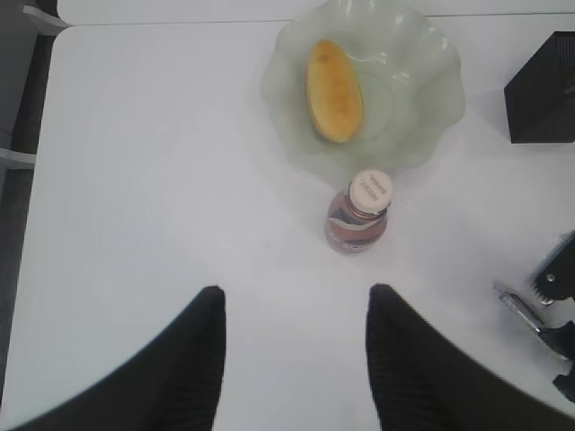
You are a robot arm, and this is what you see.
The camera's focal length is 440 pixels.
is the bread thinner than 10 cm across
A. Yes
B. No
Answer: A
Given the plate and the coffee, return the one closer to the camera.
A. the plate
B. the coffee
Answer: B
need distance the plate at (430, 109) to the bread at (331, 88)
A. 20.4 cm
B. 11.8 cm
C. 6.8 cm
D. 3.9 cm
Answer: B
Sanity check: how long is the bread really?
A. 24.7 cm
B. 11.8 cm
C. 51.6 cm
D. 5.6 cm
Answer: B
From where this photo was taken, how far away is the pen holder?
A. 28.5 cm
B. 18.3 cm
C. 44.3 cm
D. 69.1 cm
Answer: C
